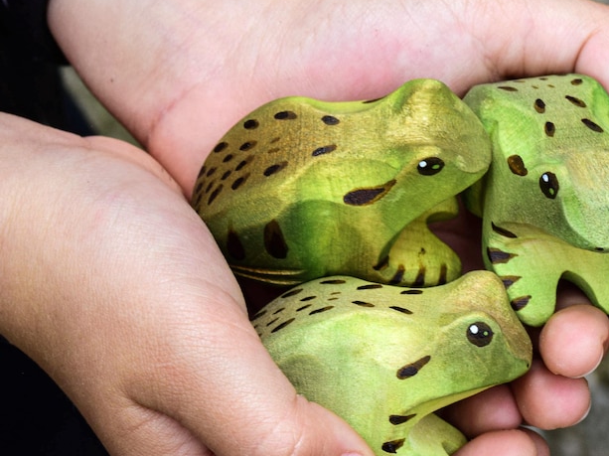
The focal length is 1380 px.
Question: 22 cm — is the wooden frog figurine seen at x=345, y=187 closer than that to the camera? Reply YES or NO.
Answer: NO

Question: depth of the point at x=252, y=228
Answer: 28.2 cm

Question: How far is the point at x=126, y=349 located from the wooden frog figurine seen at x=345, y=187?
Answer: 5.5 cm

